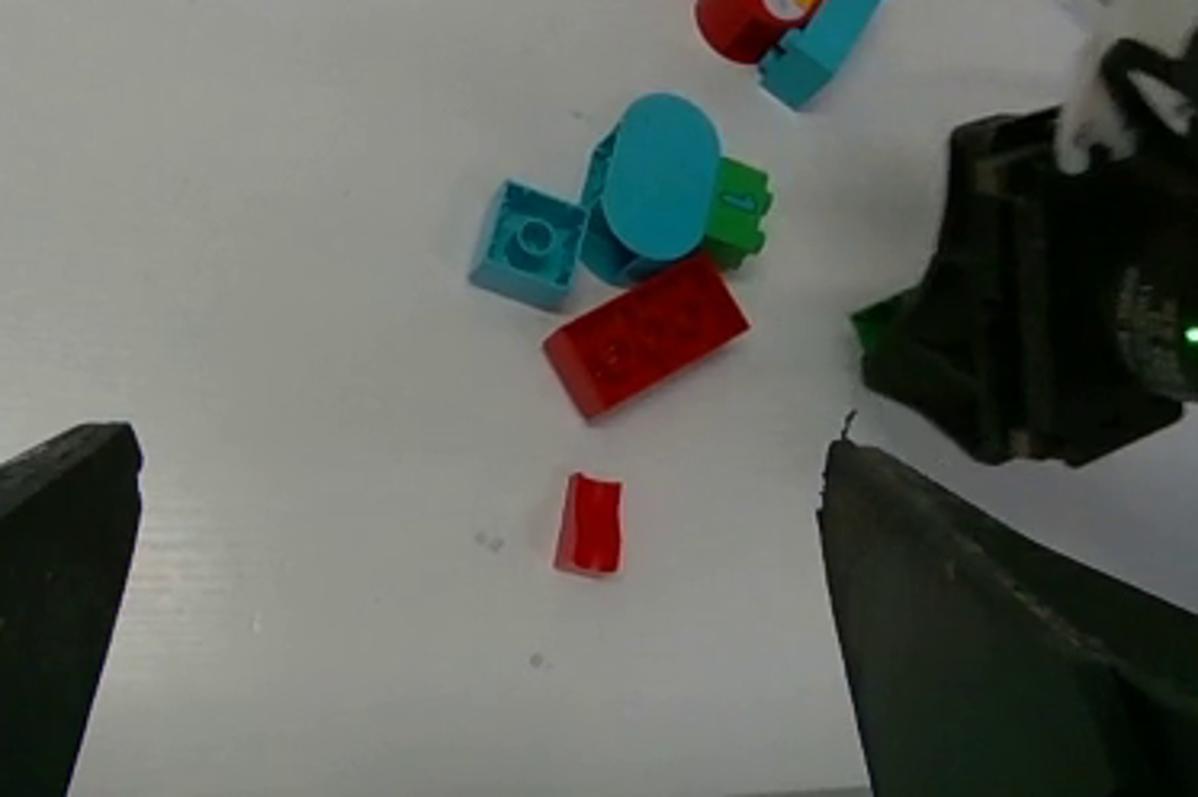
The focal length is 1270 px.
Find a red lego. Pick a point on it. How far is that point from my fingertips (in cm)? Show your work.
Where the fingertips would meet: pixel (472, 464), depth: about 14.9 cm
Red lego: pixel (669, 319), depth: about 42.7 cm
Forward = object depth - fingertip depth = 42.7 - 14.9 = 27.8 cm
Right of the fingertips: about 5.5 cm
Down from the fingertips: about -1.8 cm
Total distance = sqrt(forward^2 + right^2 + down^2) = sqrt(27.8^2 + 5.5^2 + (-1.8)^2) = 28.4 cm
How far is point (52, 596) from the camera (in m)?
0.12
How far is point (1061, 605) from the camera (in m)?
0.09
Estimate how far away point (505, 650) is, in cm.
40.0
